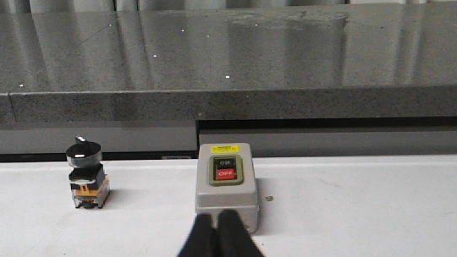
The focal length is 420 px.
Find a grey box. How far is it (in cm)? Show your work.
Position in the image: (228, 188)
Edges: (195, 188), (257, 188)
Span in pixels = 257 - 195 = 62 px
Real span ≈ 5.7 cm
Distance = focal length * real span / span in pixels = 420 * 5.7 / 62 = 38.6 cm
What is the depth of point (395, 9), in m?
0.95
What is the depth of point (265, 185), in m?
0.47
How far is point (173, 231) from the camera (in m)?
0.41
